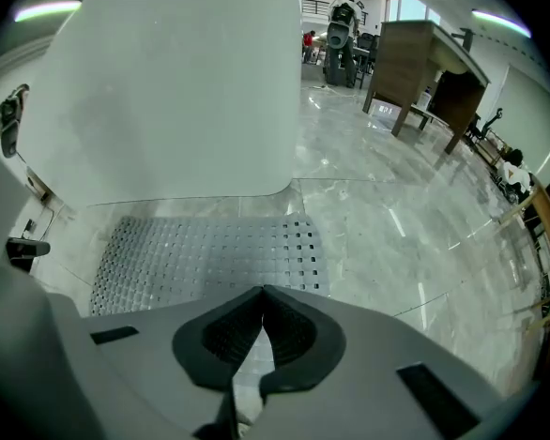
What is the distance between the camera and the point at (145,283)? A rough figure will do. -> 25 cm
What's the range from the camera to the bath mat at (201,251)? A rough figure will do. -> 30 cm
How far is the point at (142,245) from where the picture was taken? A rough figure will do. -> 30 cm
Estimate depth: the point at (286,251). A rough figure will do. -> 30 cm
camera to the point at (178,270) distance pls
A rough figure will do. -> 27 cm
